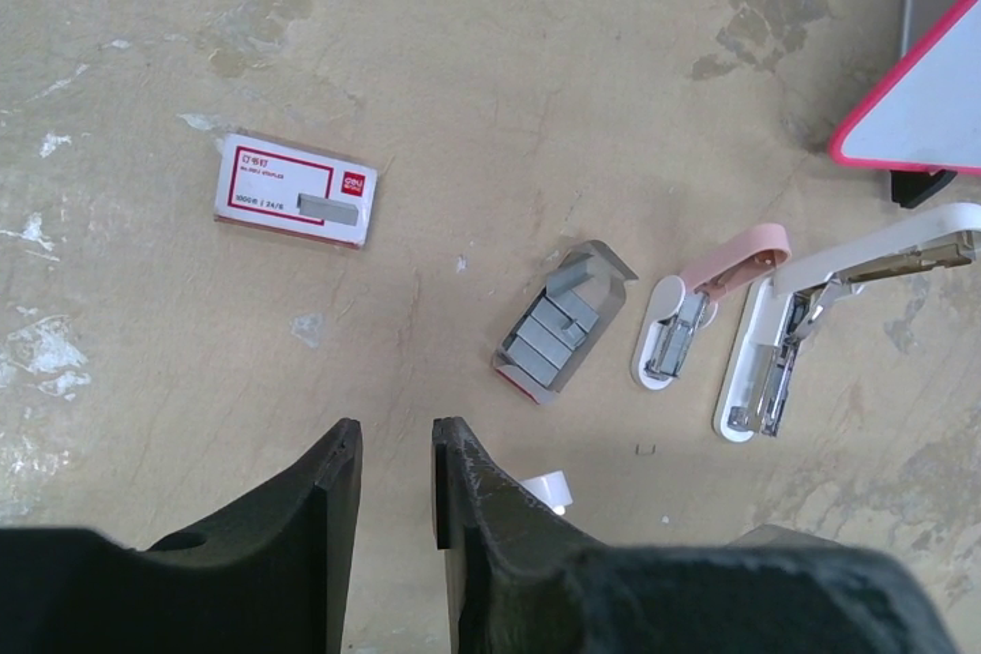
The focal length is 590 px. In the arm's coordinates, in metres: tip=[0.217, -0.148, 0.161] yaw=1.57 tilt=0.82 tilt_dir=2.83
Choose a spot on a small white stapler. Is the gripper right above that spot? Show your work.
Small white stapler: at (938, 239)
Going straight down, the gripper lands at: (324, 366)
Error right in the image: about 0.277 m
Error up in the image: about 0.063 m
Image right, in the arm's axes = (cos(yaw), sin(yaw)) = (cos(1.57), sin(1.57)) = (0.001, 1.000)
Image up, in the arm's axes = (-sin(yaw), cos(yaw)) = (-1.000, 0.001)
Move = error right * image right + error up * image up = 0.277 * (0.001, 1.000) + 0.063 * (-1.000, 0.001) = (-0.063, 0.277) m
New position = tip + move = (0.217, -0.148) + (-0.063, 0.277) = (0.154, 0.129) m
Length of the move = sqrt((-0.063)^2 + 0.277^2) = 0.284 m
Lined up (within 0.02 m)? 0.284 >= 0.02, so no
